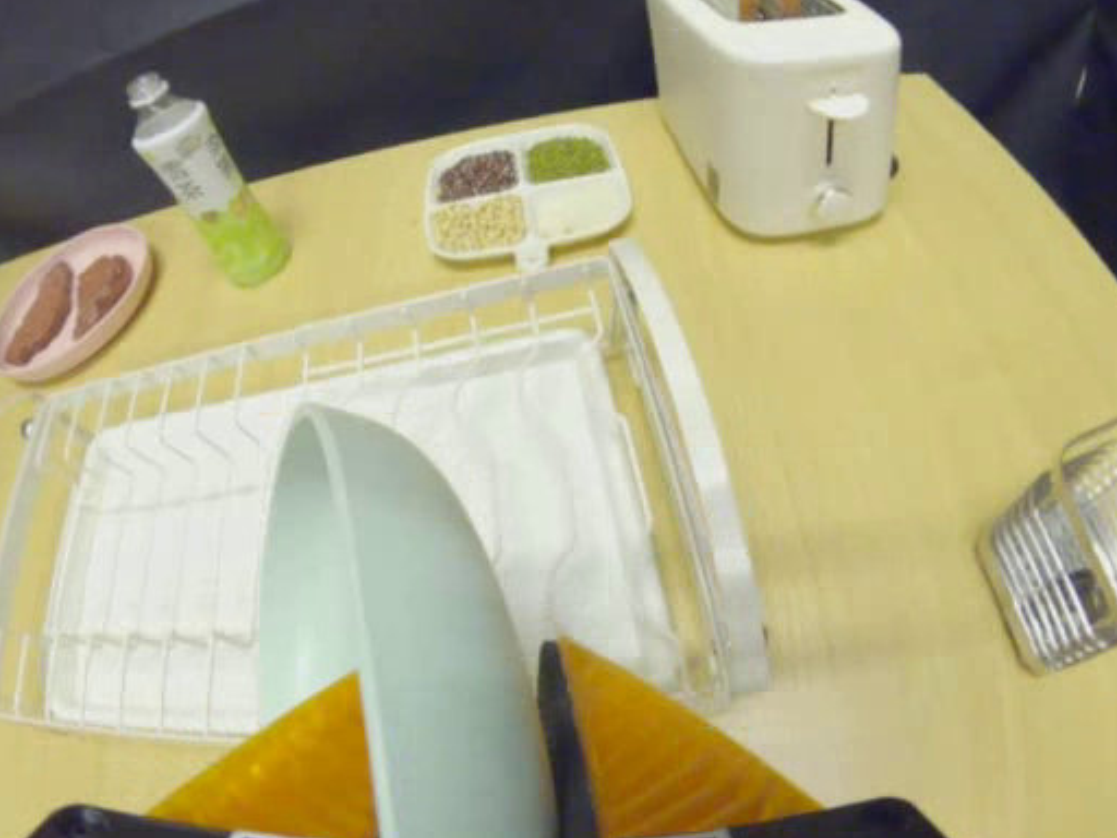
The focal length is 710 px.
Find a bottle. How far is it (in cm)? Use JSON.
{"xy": [210, 180], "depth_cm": 48.7}
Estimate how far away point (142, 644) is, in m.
0.35
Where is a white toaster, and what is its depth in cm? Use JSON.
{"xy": [775, 99], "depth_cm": 36.5}
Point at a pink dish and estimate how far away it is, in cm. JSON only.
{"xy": [70, 297], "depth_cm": 62.6}
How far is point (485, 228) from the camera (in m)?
0.54
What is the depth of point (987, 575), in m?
0.29
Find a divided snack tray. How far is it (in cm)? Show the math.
Location: (529, 190)
Edge pixels: (423, 220), (626, 178)
Size in the image = sqrt((626 - 423)^2 + (220 - 178)^2) = 207 px
True size ≈ 17.4 cm
Distance from the camera = focal length * true size / size in the image = 710 * 17.4 / 207 = 59.7 cm
